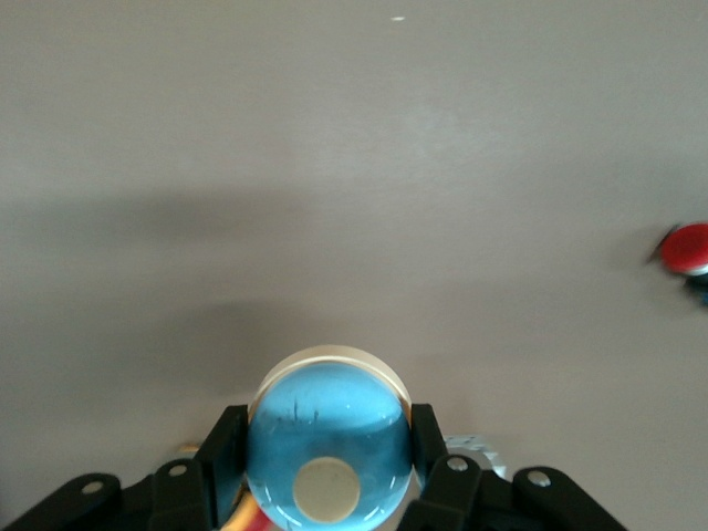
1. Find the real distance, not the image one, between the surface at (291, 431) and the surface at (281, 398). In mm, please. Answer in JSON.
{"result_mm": 11}
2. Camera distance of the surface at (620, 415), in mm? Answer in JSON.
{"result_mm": 331}
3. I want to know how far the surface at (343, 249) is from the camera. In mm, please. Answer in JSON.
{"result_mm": 282}
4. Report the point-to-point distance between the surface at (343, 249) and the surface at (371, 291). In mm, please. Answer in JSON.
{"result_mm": 34}
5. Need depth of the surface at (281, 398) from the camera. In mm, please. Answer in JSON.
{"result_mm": 135}
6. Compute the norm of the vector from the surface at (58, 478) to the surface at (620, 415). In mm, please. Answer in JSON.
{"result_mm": 414}
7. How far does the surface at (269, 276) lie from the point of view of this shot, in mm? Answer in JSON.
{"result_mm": 280}
